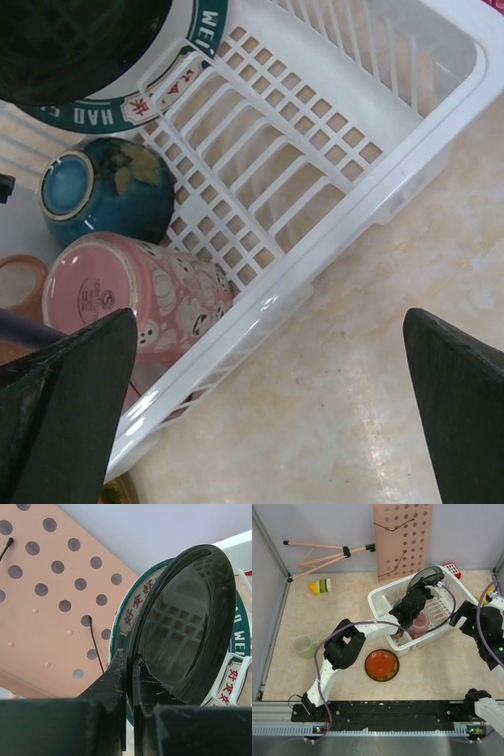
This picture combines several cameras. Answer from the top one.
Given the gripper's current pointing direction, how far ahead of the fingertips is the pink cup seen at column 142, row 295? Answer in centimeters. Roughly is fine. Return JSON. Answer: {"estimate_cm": 8}
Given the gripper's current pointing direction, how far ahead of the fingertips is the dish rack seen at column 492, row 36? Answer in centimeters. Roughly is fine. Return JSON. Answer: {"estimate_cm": 13}
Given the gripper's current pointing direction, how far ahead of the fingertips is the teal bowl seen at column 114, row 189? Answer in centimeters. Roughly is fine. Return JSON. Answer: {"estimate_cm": 20}
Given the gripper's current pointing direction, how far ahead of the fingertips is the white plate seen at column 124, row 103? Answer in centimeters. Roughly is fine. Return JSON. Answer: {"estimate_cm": 28}
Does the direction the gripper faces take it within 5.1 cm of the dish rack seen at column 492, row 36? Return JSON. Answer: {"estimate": false}
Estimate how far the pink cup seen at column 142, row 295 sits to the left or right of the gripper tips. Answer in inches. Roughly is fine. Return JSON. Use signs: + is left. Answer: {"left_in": 3}
